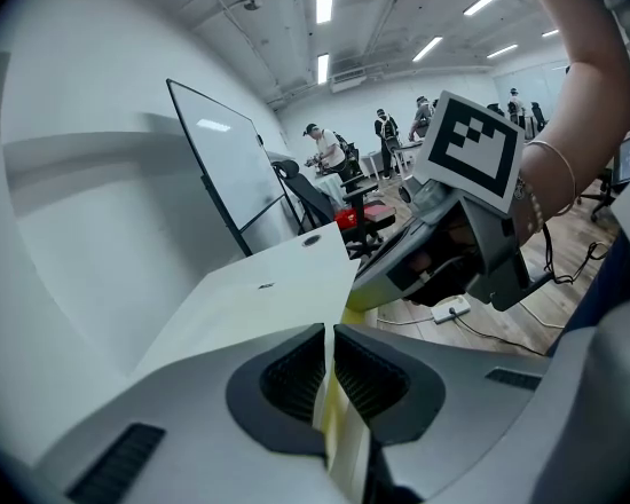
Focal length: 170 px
Point (239,144) or point (408,118), farther from camera?
point (408,118)
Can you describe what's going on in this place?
This is a bright, white-walled room with a wood-look floor, where several people are standing in the background, some wearing caps and what look like backpacks. Up close, a gripper's dark jaws point toward a pale tabletop, and a person's arm reaches in from the right beside another grey device. A whiteboard on a stand and an office chair are further back on the left and in the middle.
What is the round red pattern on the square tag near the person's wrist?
The pattern on that tag isn't round or red; it's a blocky black-and-white design.
closer to camera: point (218,265) or point (431,351)?
point (431,351)
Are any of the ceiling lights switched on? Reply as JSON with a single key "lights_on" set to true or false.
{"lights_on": true}
Estimate how far from the lens the whiteboard seen at (227,166) is. In centimetres, please. Don't use digits.
eighty-seven centimetres
